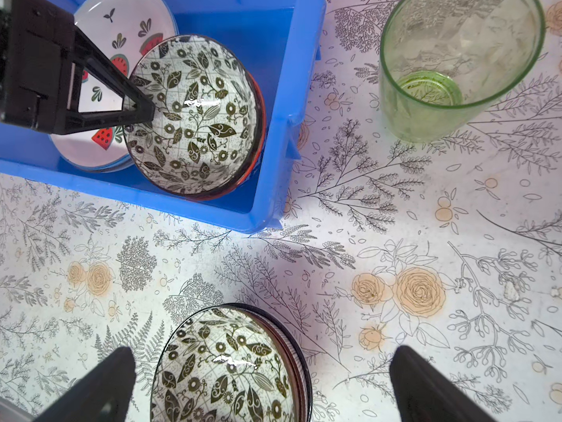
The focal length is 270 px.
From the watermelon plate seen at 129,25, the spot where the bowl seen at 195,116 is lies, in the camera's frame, 93 mm to the right, 121 mm down and 61 mm back.
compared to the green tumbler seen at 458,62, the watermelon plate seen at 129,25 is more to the left in this shot.
